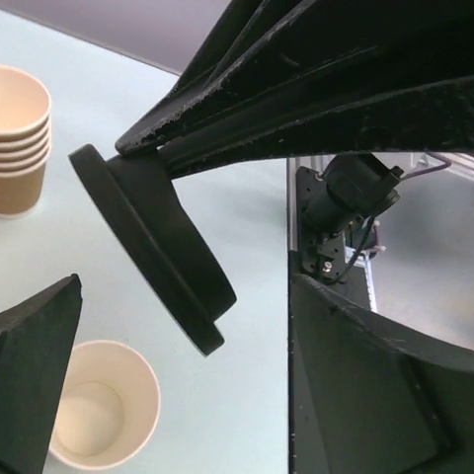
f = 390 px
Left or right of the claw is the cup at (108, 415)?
left
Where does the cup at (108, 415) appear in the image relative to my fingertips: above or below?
below
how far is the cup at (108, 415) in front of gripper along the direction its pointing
around 17mm
